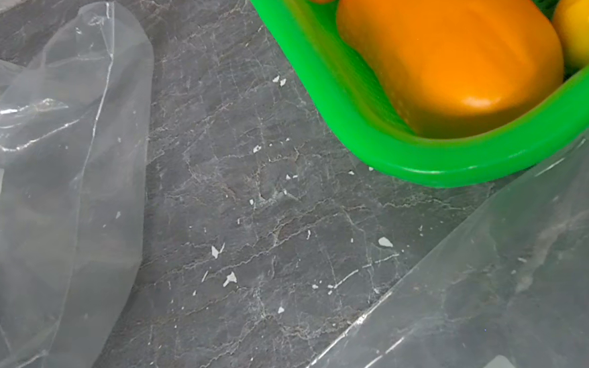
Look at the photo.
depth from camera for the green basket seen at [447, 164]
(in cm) 16.4
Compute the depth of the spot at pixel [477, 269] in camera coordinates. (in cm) 22.9
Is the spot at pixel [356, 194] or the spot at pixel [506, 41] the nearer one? spot at pixel [506, 41]
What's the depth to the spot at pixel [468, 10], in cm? 20.4
